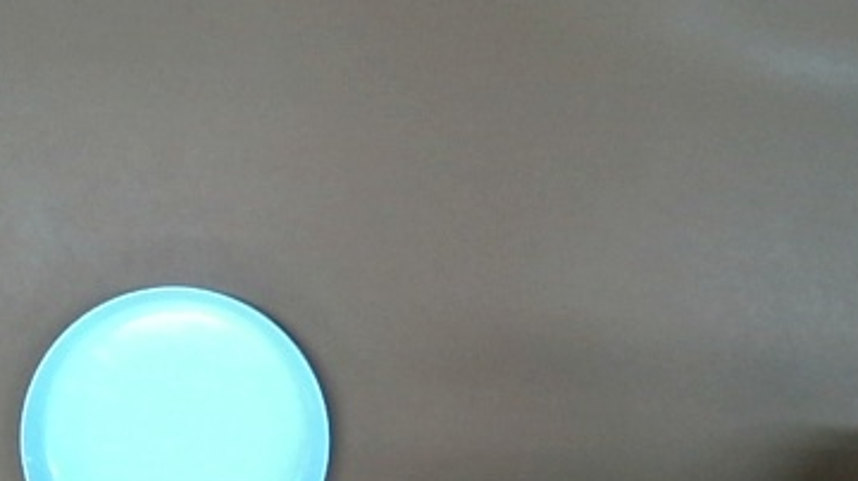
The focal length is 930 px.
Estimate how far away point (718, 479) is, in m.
0.57
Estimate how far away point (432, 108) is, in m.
0.57
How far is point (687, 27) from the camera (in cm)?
56.4
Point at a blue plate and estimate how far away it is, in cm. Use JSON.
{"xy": [172, 410], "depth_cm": 56.6}
